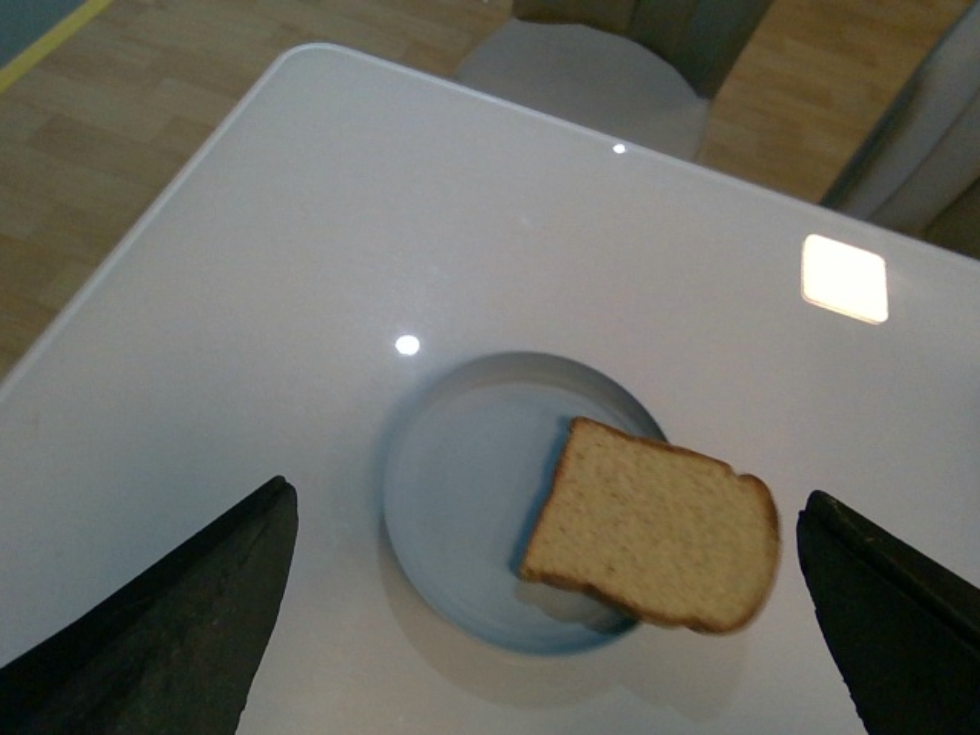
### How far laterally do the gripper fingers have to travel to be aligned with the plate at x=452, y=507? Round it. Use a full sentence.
The lateral move that lines the hand up with the plate at x=452, y=507 is 3 cm to the left.

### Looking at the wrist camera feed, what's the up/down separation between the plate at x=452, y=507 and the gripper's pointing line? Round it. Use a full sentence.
In the wrist view, the vertical jog that puts the tool tip in line with the plate at x=452, y=507 is 20 cm down.

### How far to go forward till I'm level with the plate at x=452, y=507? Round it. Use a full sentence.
The remaining forward travel before the fingers are even with the plate at x=452, y=507 is 23 cm.

